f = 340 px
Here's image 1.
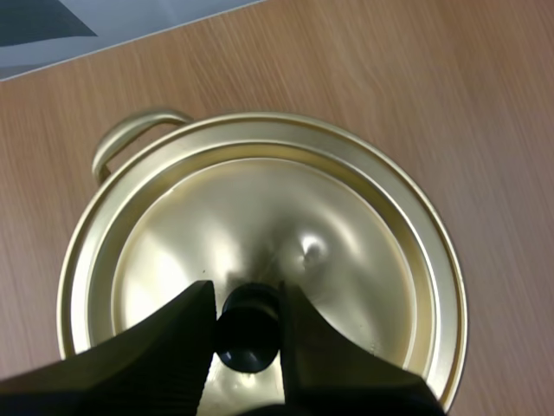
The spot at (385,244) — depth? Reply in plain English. 151 millimetres.
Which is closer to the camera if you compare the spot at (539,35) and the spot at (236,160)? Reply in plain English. The spot at (236,160) is nearer the lens.
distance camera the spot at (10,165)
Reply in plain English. The spot at (10,165) sits about 239 millimetres away.
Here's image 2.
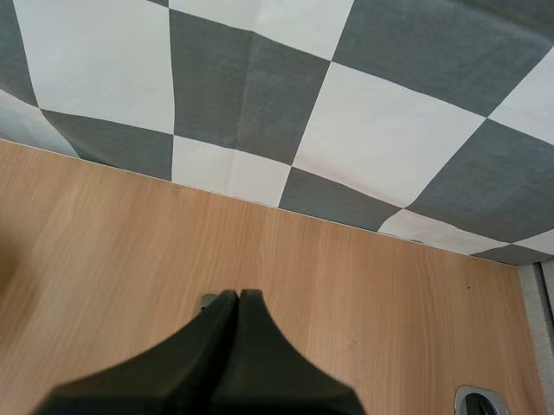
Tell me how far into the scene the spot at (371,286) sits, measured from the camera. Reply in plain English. Roughly 471 millimetres from the viewpoint.
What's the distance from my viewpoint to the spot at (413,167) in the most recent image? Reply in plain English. Looks like 383 millimetres.
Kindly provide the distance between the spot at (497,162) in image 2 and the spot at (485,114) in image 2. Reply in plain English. Looks like 63 millimetres.
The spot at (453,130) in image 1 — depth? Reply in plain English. The spot at (453,130) in image 1 sits about 229 millimetres away.
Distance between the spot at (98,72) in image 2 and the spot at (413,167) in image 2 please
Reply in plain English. Around 368 millimetres, point to point.
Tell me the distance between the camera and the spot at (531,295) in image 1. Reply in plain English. It's about 220 millimetres away.
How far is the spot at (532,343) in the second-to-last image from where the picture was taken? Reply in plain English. Approximately 218 millimetres.
